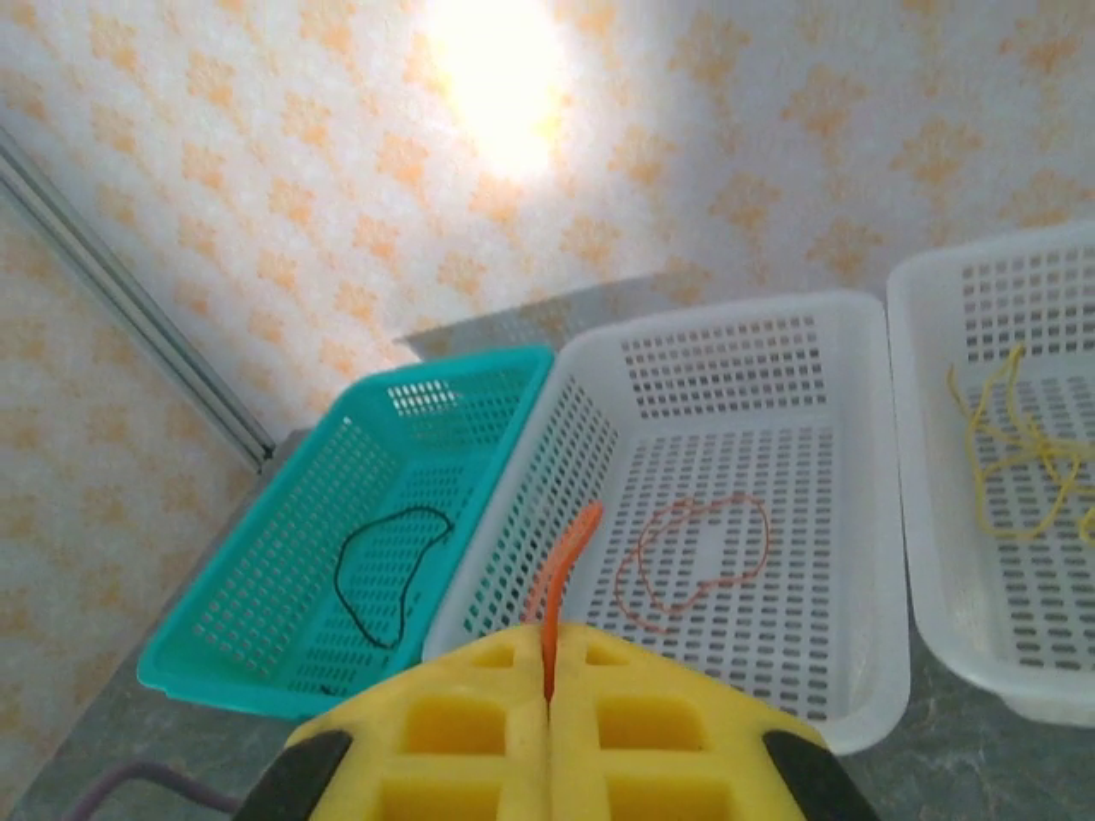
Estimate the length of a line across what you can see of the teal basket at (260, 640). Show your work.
Physical size ~ 35.8 cm
Edge pixels: (238, 709), (514, 349)
Size in pixels = sqrt((514 - 238)**2 + (709 - 349)**2) = 454 px
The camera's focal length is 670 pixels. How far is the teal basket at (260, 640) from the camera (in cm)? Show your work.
Distance from the camera = focal length * physical size / size in pixels = 670 * 35.8 / 454 = 52.8 cm
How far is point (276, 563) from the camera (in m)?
0.598
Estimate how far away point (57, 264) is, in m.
0.752
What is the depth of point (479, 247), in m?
0.657
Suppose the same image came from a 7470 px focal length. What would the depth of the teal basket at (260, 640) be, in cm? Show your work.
Distance from the camera = focal length * physical size / size in pixels = 7470 * 35.8 / 454 = 589.0 cm
